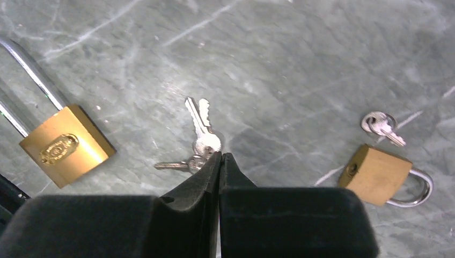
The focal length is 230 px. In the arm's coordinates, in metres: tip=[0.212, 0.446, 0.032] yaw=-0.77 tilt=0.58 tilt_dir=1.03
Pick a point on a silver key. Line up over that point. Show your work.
Silver key: at (207, 140)
Spot straight below the gripper: (227, 146)
Offset right in the picture ≈ -0.014 m
Offset up in the picture ≈ 0.004 m
Picture right, in the arm's axes = (cos(yaw), sin(yaw)) = (cos(-0.77), sin(-0.77)) = (0.718, -0.696)
Picture up, in the arm's axes = (-sin(yaw), cos(yaw)) = (0.696, 0.718)
Move = offset right × picture right + offset up × picture up = -0.014 × (0.718, -0.696) + 0.004 × (0.696, 0.718) = (-0.007, 0.013) m
New position = tip + move = (0.212, 0.446) + (-0.007, 0.013) = (0.205, 0.459) m
Length of the move = √((-0.007)² + 0.013²) = 0.015 m
Lined up to begin with (within 0.02 m)? 0.015 < 0.02, so yes
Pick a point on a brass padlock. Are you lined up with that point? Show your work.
Brass padlock: at (376, 171)
Spot straight below the gripper: (227, 146)
Offset right in the picture ≈ 0.098 m
Offset up in the picture ≈ -0.008 m
Picture right, in the arm's axes = (cos(yaw), sin(yaw)) = (cos(-0.77), sin(-0.77)) = (0.718, -0.696)
Picture up, in the arm's axes = (-sin(yaw), cos(yaw)) = (0.696, 0.718)
Move = offset right × picture right + offset up × picture up = 0.098 × (0.718, -0.696) + (-0.008) × (0.696, 0.718) = (0.065, -0.074) m
New position = tip + move = (0.212, 0.446) + (0.065, -0.074) = (0.277, 0.372) m
Length of the move = √(0.065² + (-0.074)²) = 0.098 m
Lined up (within 0.02 m)? 0.098 ≥ 0.02, so no
